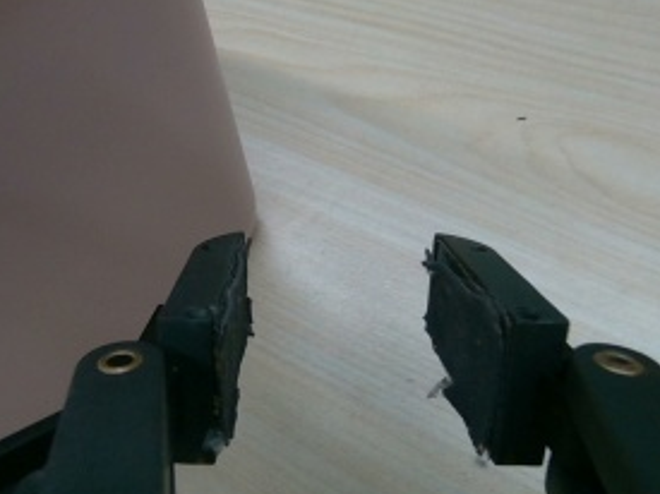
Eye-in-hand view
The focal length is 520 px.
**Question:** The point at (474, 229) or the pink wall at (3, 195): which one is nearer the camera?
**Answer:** That's the pink wall at (3, 195).

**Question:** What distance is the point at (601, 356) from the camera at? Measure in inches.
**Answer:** I'd estimate 2.8 in.

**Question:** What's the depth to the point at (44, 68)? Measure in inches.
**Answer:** Depth: 2.9 in.

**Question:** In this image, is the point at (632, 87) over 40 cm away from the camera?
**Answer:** Nope.

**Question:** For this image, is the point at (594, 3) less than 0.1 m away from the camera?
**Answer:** Nope.

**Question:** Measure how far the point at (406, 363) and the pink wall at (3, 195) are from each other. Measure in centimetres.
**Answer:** Looks like 12.1 cm.

